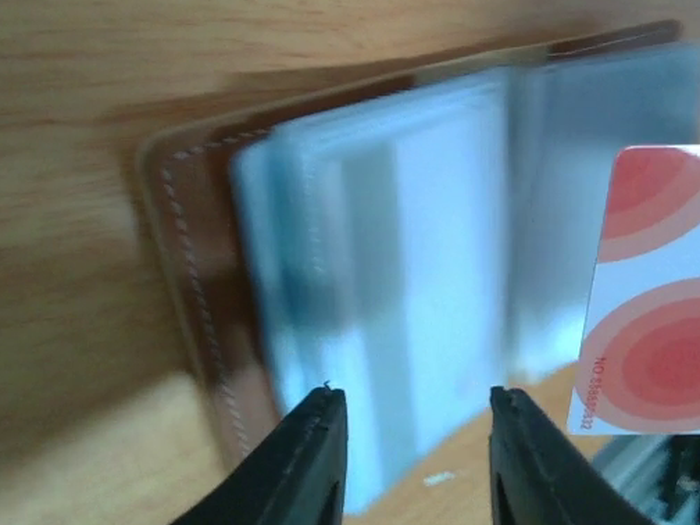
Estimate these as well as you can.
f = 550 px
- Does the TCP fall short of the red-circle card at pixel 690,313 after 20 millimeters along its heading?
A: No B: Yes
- B
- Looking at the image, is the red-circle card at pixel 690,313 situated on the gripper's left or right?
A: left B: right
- B
